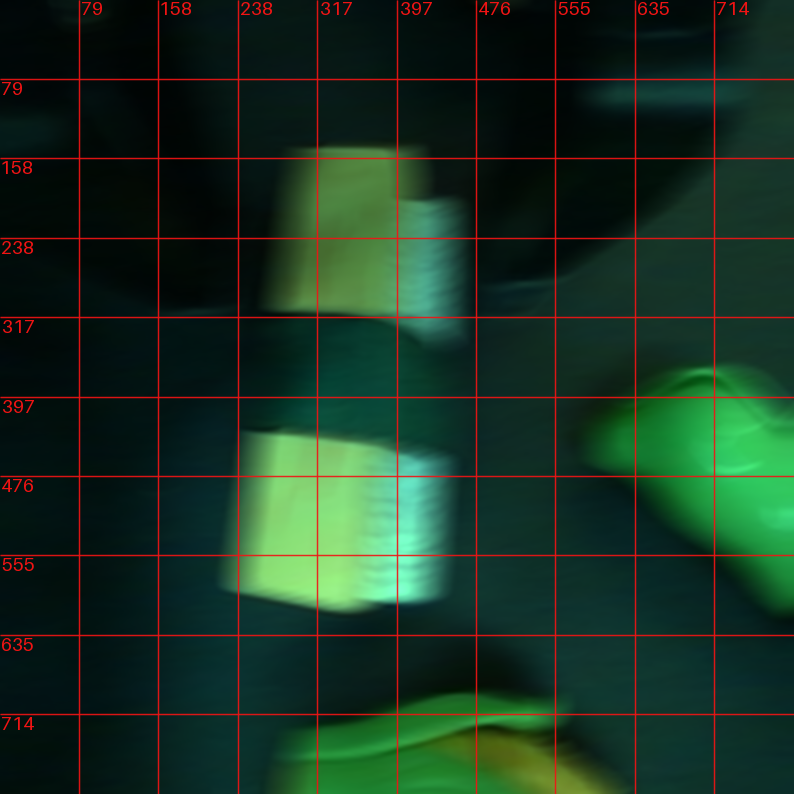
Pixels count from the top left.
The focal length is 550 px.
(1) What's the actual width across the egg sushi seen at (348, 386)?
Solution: 1.6in.
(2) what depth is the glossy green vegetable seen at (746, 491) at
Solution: 4.7in.
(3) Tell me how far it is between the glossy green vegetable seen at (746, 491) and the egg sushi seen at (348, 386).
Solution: 3.5in.
